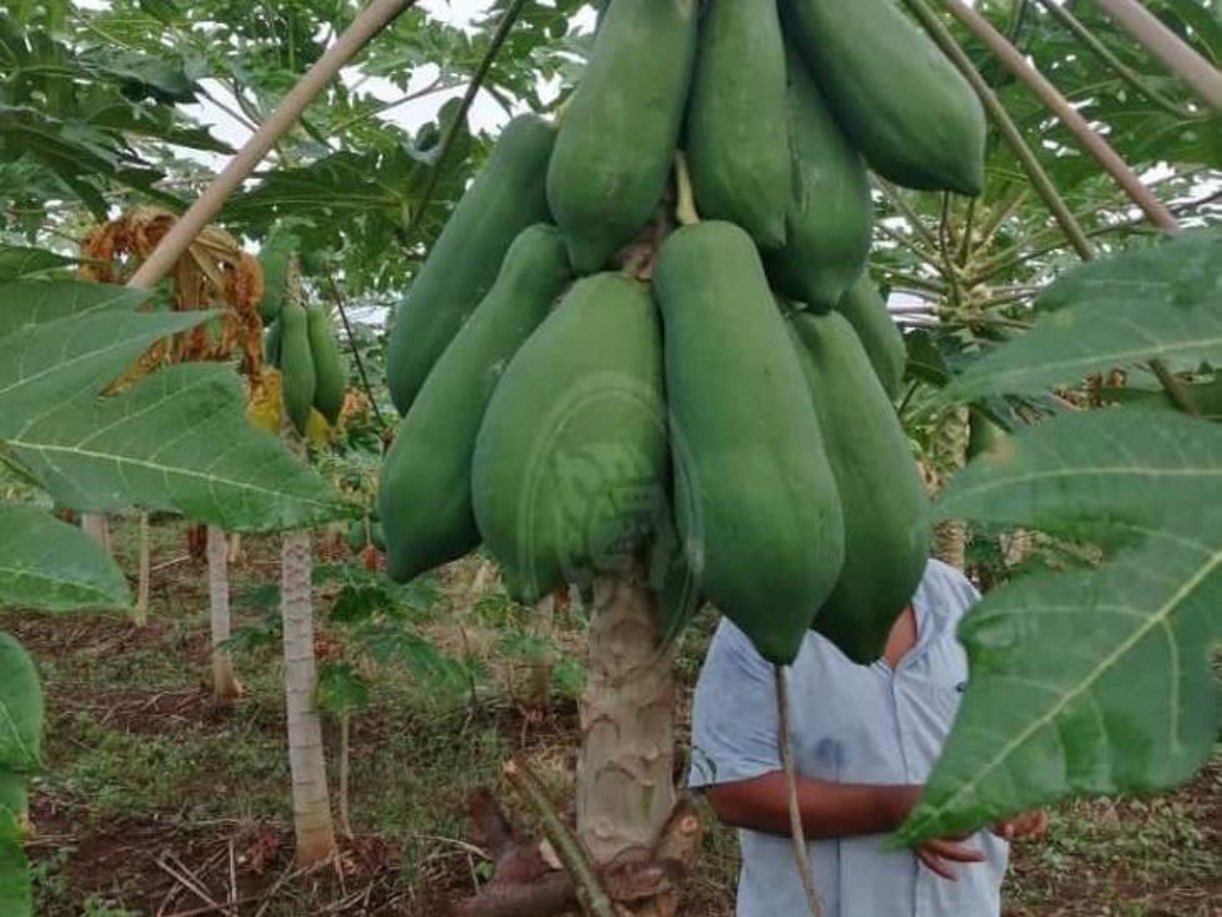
the man standing at (848, 769) width, estimated	1.3ft
camera range to the man standing at (848, 769)	8.9ft
